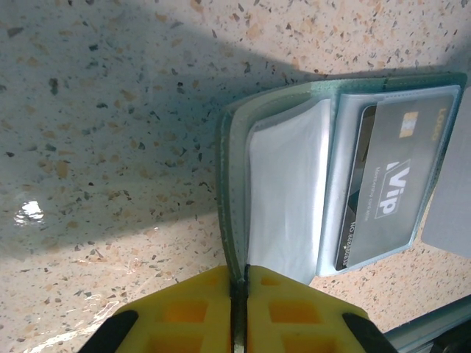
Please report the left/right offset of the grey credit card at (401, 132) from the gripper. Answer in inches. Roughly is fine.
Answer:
3 in to the right
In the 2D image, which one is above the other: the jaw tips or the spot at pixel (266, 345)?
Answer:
the jaw tips
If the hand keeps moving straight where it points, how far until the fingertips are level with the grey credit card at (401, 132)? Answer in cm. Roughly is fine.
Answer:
5 cm
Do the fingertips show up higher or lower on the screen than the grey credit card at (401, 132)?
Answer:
lower
